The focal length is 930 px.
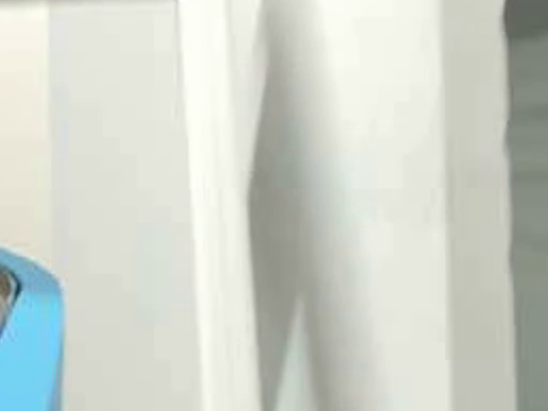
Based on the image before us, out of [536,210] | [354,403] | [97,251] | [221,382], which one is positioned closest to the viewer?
[221,382]

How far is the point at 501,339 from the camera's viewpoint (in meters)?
0.355

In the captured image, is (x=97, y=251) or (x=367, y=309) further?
(x=97, y=251)

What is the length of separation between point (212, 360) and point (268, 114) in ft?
0.427

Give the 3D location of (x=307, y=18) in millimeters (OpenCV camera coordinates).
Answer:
(13, -78, 392)

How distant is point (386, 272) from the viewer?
361 mm

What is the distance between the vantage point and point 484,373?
13.81 inches

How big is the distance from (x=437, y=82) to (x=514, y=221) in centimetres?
36.5

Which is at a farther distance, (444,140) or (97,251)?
(97,251)

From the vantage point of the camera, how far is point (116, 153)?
52.9 cm

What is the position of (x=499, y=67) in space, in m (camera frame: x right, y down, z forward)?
(0.081, -0.051, 0.354)

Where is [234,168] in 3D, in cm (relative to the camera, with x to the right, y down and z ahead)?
(-1.5, -1.4, 34.3)

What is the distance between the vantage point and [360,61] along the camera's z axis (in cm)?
36.8

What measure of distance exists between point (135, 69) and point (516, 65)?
0.979 ft

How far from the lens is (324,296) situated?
389mm

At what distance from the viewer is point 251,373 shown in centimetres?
33.1

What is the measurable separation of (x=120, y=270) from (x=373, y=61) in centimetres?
22.7

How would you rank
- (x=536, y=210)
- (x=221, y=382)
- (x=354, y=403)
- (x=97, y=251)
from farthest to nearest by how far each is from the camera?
(x=536, y=210)
(x=97, y=251)
(x=354, y=403)
(x=221, y=382)

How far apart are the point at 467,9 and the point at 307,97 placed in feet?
0.251

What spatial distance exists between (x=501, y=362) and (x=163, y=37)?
235 millimetres

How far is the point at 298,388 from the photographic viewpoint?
407 millimetres

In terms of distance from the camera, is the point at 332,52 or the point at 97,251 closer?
the point at 332,52

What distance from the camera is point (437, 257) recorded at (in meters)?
0.342
